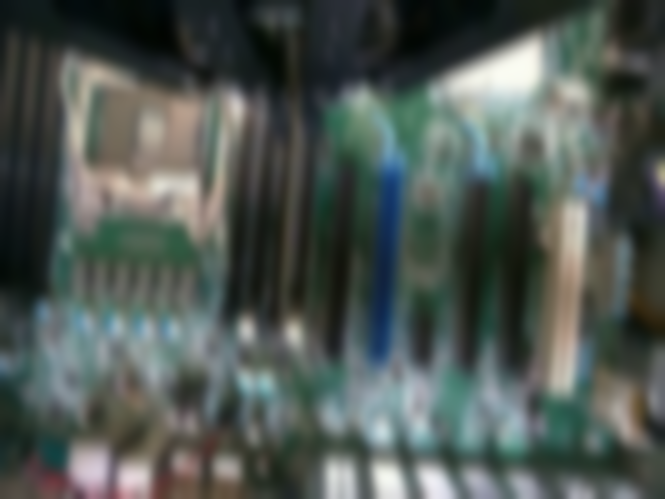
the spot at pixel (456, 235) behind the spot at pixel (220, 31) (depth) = 116 mm.
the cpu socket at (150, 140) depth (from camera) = 193 mm.
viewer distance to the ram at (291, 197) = 186 mm.
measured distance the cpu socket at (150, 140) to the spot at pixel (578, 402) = 238 mm.
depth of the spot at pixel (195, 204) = 188 mm.
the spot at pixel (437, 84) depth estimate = 194 mm.
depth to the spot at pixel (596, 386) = 188 mm.
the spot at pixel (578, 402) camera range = 191 mm.
